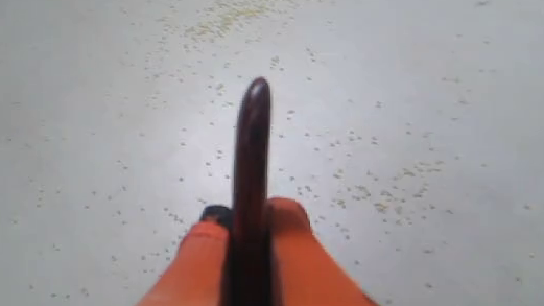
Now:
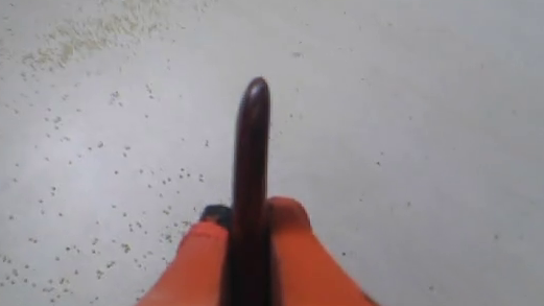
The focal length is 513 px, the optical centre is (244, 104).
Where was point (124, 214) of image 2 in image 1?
[291, 177]
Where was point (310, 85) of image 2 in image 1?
[501, 35]
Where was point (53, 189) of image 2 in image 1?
[219, 152]
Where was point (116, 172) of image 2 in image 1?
[280, 136]
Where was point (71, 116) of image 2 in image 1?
[233, 82]
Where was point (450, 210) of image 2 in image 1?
out of view
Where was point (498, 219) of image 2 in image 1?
out of view
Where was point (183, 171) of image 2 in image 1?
[352, 134]
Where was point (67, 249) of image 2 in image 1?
hidden
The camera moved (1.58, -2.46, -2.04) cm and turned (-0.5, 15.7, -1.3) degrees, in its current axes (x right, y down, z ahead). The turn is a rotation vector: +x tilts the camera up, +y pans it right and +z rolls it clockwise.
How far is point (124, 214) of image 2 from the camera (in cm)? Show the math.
Match in image 1: (291, 177)
Lens distortion: small
With the camera's turn undone = (291, 177) rotated by (0.5, -15.7, 1.3) degrees = (148, 173)
Parallax in y = 173 - 214 = -41 px
Pixels from centre = 173 - 104 = 69 px
Depth = (focal length · move down - pixels from centre · move ahead) / parallax = (513 · (-2.46) - 69 · (-2.04)) / (-41) = (-1261.98 - (-140.76)) / (-41) = -1121.22 / (-41) = 27.3 cm
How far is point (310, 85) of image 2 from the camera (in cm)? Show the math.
Match in image 1: (501, 35)
Lens distortion: small
With the camera's turn undone = (501, 35) rotated by (0.5, -15.7, 1.3) degrees = (344, 41)
Parallax in y = 41 - 85 = -44 px
Pixels from centre = 41 - 104 = -63 px
Depth = (focal length · move down - pixels from centre · move ahead) / parallax = (513 · (-2.46) - (-63) · (-2.04)) / (-44) = (-1261.98 - 128.52) / (-44) = -1390.5 / (-44) = 31.6 cm
